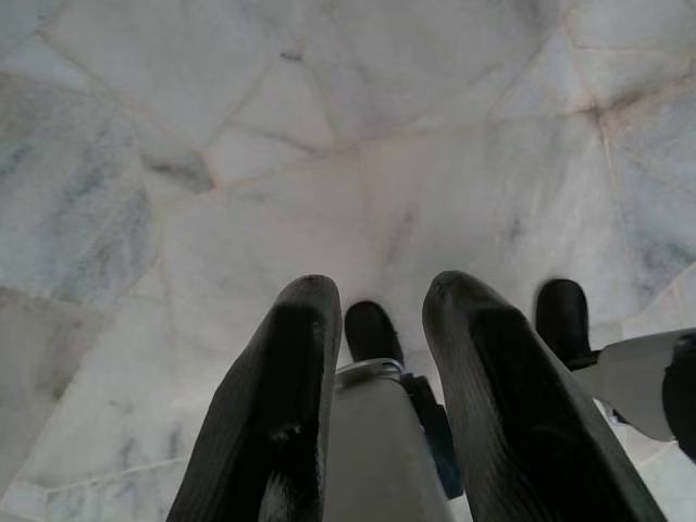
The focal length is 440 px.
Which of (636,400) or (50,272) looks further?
(50,272)

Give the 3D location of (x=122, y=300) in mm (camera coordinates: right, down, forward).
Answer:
(-359, 63, 691)

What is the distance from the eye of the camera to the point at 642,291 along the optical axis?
2.163 feet

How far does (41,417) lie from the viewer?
69.6 cm

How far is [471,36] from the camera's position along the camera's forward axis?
0.68m

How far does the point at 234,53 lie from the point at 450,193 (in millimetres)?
400

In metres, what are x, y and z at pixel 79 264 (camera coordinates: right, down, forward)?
(-0.429, 0.007, 0.695)

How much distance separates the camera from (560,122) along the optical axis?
0.67 meters

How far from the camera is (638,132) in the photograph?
66.8cm

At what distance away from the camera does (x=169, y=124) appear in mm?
692

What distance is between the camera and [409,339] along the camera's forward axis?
2.189 feet

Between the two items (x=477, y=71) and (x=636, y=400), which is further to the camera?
(x=477, y=71)

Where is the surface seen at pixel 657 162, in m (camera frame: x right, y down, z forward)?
(0.463, -0.148, 0.666)

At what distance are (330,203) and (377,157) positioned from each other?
0.10 meters

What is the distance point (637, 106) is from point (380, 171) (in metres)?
0.41

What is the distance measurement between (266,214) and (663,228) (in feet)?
1.97

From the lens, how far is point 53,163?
69.9cm

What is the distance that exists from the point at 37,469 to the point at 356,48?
82.6cm

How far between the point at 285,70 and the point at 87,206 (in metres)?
0.38

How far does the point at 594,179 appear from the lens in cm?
66.6
